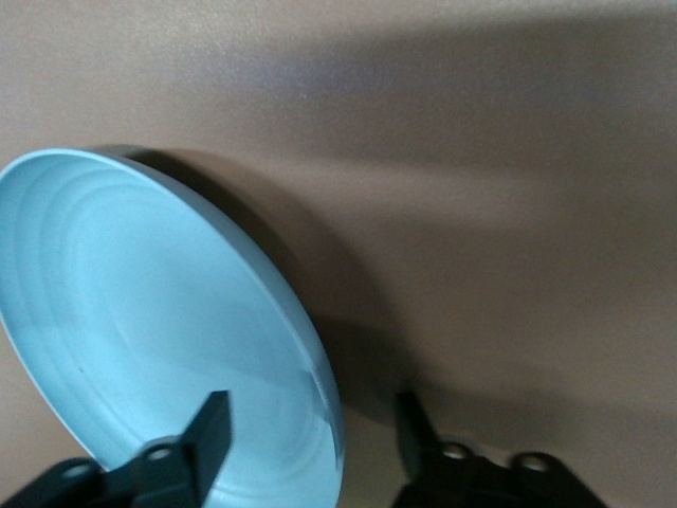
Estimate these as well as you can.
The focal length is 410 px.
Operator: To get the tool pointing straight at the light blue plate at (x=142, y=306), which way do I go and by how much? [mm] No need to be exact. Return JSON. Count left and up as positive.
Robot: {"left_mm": 85, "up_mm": 31}
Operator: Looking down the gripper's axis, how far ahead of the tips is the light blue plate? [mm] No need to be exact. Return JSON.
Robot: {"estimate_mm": 38}
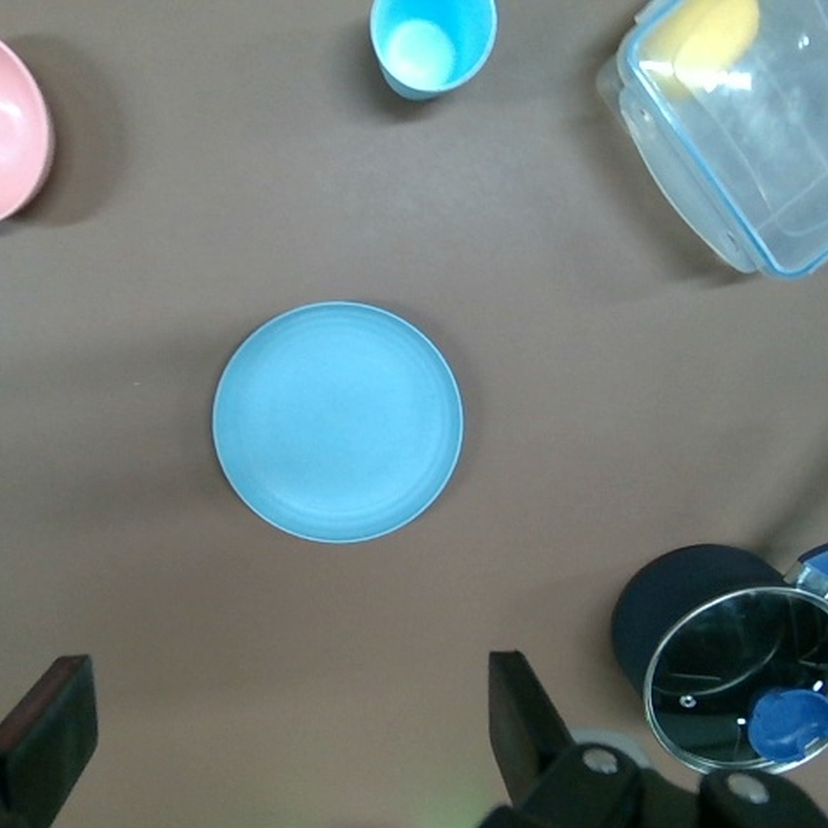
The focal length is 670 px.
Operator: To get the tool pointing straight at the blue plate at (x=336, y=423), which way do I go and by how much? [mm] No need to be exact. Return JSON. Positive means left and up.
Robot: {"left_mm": -13, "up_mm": 9}
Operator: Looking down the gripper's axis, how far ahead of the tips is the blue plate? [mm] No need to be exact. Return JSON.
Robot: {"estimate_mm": 400}
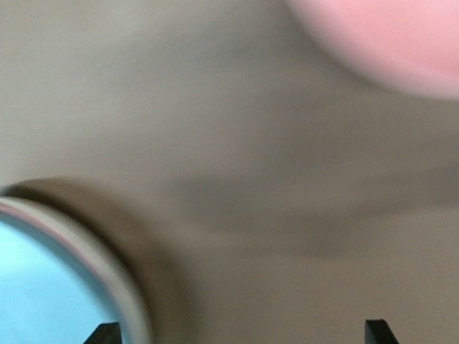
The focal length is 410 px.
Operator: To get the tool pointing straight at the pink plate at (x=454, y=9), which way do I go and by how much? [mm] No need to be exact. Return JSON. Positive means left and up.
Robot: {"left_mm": -83, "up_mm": 126}
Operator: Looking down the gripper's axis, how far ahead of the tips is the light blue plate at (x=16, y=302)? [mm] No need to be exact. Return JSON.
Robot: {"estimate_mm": 160}
